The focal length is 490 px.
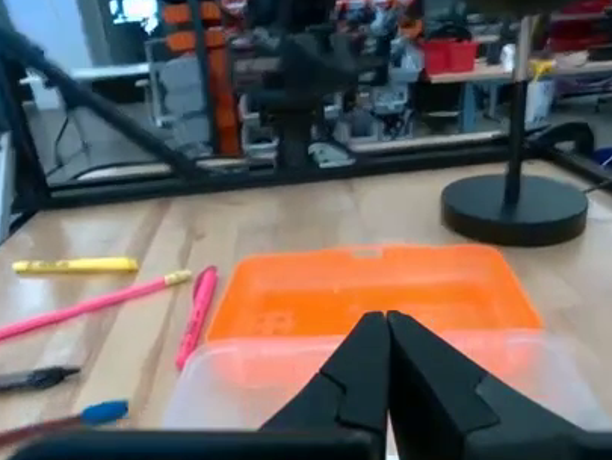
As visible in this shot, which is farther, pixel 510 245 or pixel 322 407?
pixel 510 245

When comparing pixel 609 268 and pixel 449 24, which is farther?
pixel 449 24

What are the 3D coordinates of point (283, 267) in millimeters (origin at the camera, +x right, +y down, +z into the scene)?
(-20, 33, 442)

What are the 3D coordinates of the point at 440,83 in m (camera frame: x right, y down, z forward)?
(0.681, -0.735, 2.456)

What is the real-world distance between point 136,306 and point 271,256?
0.124m

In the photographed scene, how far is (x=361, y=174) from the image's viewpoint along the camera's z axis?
0.708 metres

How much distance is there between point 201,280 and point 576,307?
31.8 cm

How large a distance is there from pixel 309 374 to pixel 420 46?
2.156 m

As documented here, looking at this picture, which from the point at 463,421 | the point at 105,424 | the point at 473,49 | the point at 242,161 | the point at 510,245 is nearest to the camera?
the point at 463,421

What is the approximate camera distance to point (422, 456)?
0.242ft

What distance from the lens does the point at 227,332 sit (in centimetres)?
37.1

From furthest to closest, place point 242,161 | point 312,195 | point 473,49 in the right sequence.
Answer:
point 473,49 > point 242,161 > point 312,195

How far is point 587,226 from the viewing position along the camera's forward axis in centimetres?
49.9

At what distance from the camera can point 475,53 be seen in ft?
7.604

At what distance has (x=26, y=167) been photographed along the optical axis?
667 mm

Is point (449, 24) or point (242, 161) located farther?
point (449, 24)

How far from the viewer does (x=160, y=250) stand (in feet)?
1.756

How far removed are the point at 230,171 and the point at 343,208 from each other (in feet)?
0.626

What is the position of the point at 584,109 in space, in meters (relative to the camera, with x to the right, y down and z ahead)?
(2.197, -0.951, 3.754)

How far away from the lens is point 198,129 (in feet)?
8.842

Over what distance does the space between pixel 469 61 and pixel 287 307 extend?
2.200 m

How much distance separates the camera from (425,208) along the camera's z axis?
0.580 metres

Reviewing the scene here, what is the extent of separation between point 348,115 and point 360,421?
2.311 m
